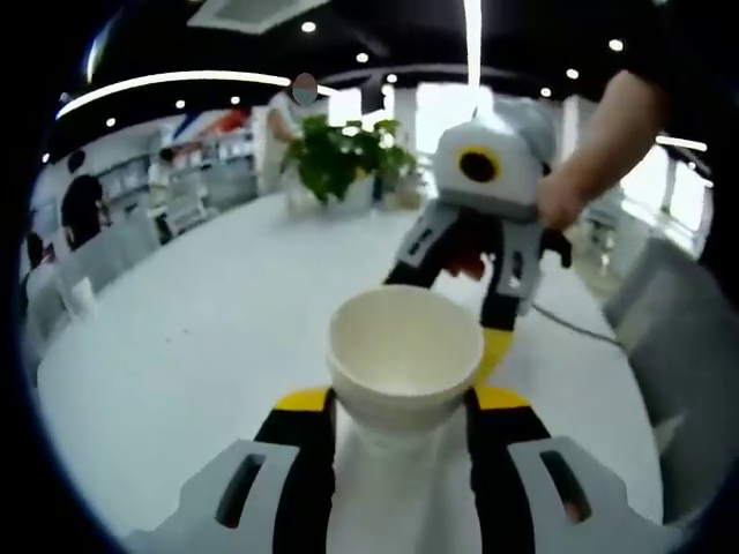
1. Along the optical axis, what's the offset from point 300,146 to point 470,84? In m, please.
2.992
2. Along the optical axis, what's the offset from point 381,308 to point 306,203? In m, please.
0.593
3. Along the optical axis, what's the offset from point 313,395 to point 258,98? In m, please.
3.412
4. What is the distance between the camera and point 434,133? In m, please.
4.222
5. Quick check: how far is point 470,84 from point 258,98? In m, please.
4.450
